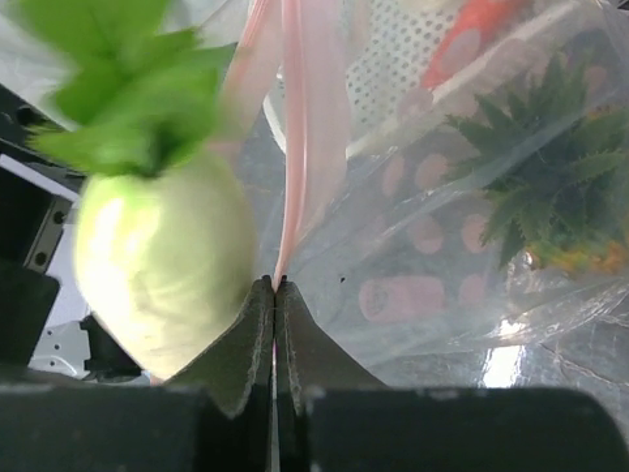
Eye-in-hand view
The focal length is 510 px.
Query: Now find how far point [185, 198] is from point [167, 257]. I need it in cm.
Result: 1.6 centimetres
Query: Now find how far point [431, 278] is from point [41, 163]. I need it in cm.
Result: 33.5 centimetres
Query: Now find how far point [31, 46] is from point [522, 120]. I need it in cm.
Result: 37.1 centimetres
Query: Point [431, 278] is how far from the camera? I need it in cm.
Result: 44.1 centimetres
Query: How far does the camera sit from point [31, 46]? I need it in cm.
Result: 36.9 centimetres
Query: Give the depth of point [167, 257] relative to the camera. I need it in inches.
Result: 5.1 inches
